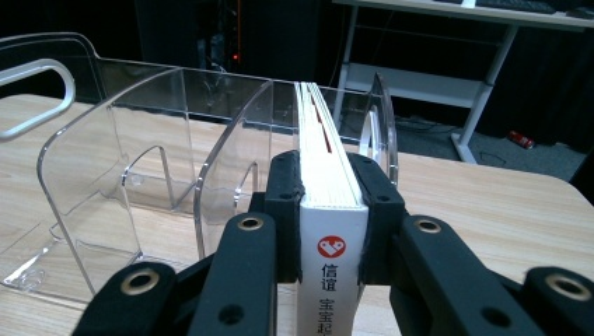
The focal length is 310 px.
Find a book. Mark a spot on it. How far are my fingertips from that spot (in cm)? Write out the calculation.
Where the fingertips would meet: pixel (320, 185), depth ≈ 11.2 cm
Book: pixel (332, 207), depth ≈ 7.5 cm
Forward = object depth − fingertip depth = 7.5 − 11.2 = -3.7 cm
Right of the fingertips ≈ 0.0 cm
Down from the fingertips ≈ 0.3 cm
Total distance = √(forward² + right² + down²) = √((-3.7)² + 0.0² + 0.3²) = 3.7 cm
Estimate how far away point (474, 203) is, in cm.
33.0
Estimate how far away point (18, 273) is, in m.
0.222
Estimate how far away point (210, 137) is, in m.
0.403
